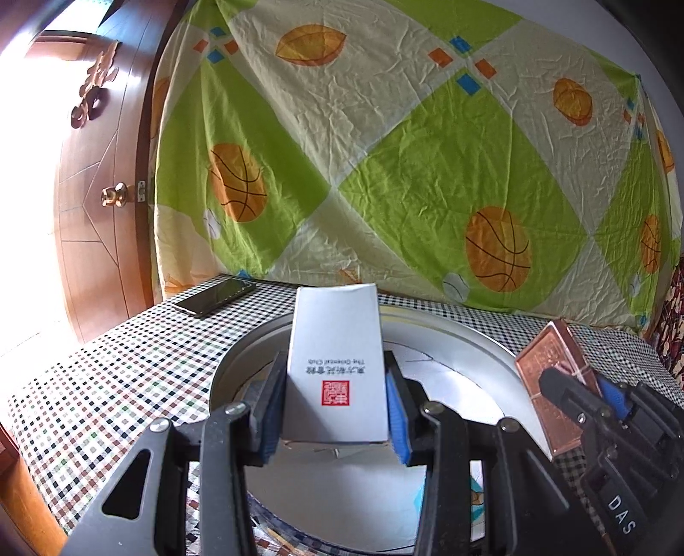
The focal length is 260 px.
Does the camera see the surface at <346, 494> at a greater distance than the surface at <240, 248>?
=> no
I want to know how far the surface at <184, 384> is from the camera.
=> roughly 231 millimetres
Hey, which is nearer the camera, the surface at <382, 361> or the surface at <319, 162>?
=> the surface at <382, 361>
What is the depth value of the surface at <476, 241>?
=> roughly 412 millimetres
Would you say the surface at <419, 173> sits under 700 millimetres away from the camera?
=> yes
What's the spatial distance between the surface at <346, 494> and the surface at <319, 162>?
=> roughly 473 millimetres
